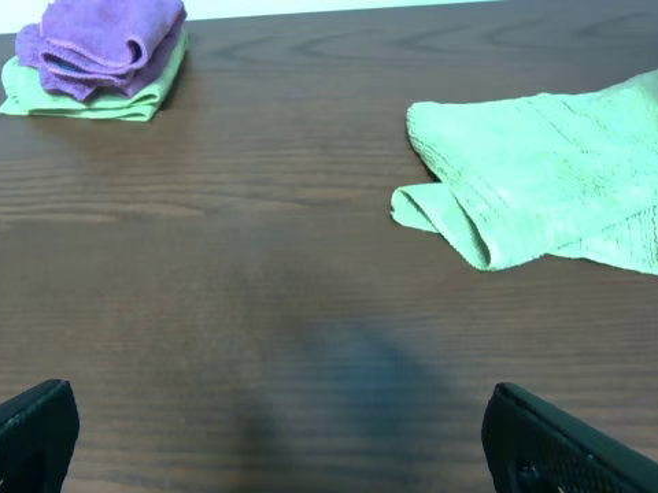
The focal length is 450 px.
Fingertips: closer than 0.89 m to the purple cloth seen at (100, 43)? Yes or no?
yes
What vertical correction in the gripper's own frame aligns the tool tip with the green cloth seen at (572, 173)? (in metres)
down 0.023 m
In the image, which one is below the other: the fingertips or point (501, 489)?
point (501, 489)
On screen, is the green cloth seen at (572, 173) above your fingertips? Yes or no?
yes
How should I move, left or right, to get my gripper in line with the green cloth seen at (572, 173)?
right
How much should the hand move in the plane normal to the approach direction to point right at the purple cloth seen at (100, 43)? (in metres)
left 0.141 m; up 0.064 m
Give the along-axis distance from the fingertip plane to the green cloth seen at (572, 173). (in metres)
0.252 m
